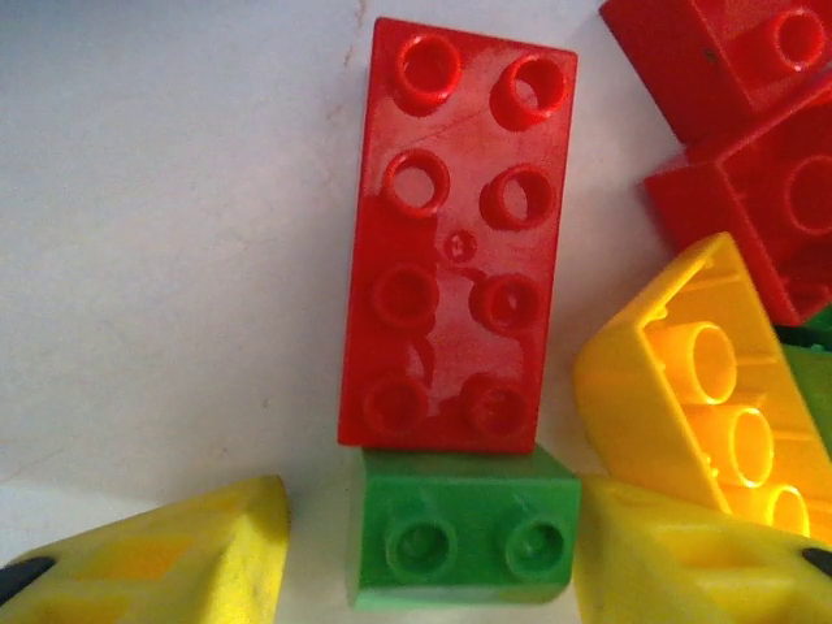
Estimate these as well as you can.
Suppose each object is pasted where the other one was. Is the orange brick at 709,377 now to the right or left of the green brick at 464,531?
left
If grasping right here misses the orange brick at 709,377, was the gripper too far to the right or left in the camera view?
left
